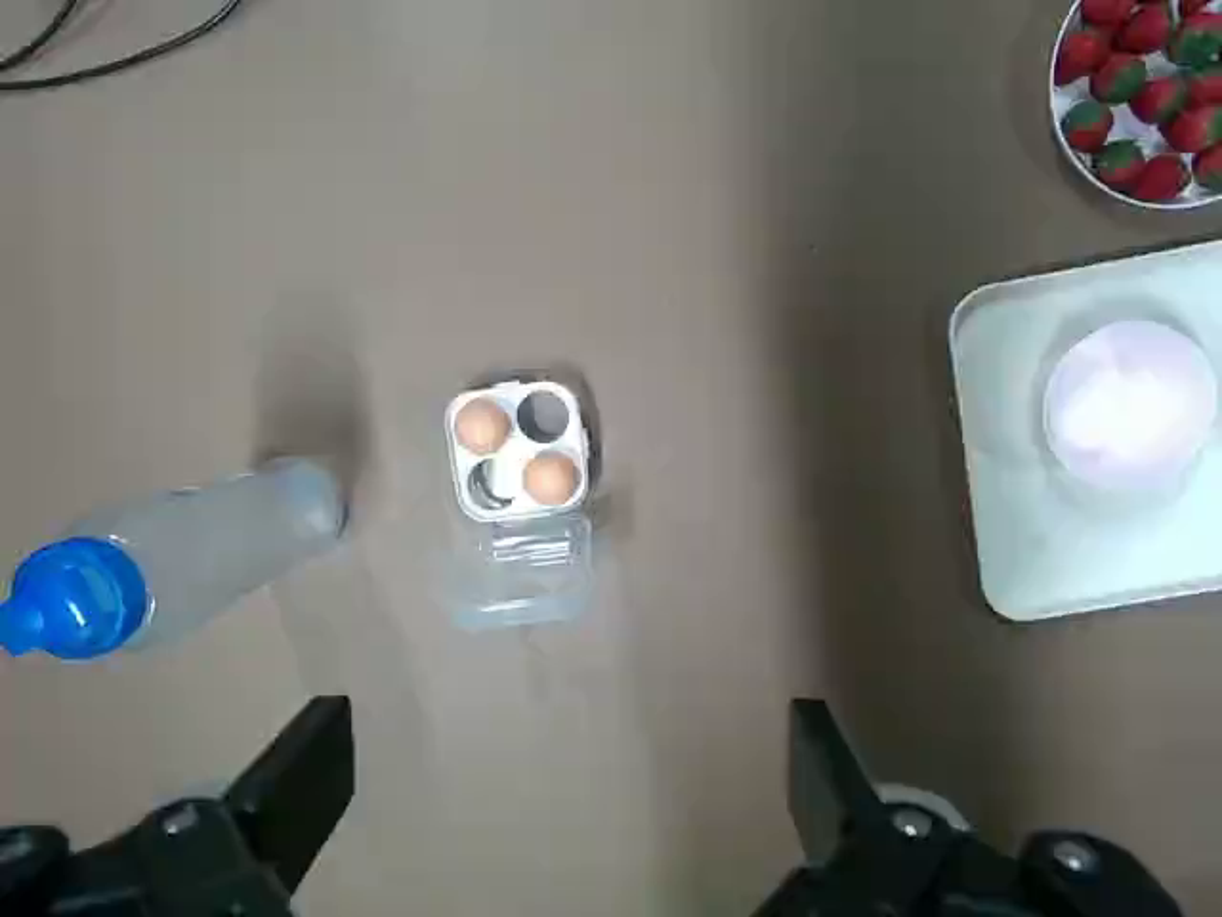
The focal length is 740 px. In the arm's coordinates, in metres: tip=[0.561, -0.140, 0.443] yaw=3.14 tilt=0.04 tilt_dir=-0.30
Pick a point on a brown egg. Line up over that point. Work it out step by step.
Brown egg: at (482, 425)
Spot straight below the gripper: (634, 468)
Gap right in the picture ≈ -0.112 m
Gap up in the picture ≈ 0.038 m
Picture right, in the arm's axes = (cos(yaw), sin(yaw)) = (cos(3.14), sin(3.14)) = (-1.000, 0.002)
Picture up, in the arm's axes = (-sin(yaw), cos(yaw)) = (-0.002, -1.000)
Move = gap right × picture right + gap up × picture up = -0.112 × (-1.000, 0.002) + 0.038 × (-0.002, -1.000) = (0.112, -0.038) m
Target = tip + move = (0.561, -0.140) + (0.112, -0.038) = (0.673, -0.178) m
Length of the move = √(0.112² + (-0.038)²) = 0.118 m
Already lined up (within 0.02 m)? 0.118 ≥ 0.02, so no
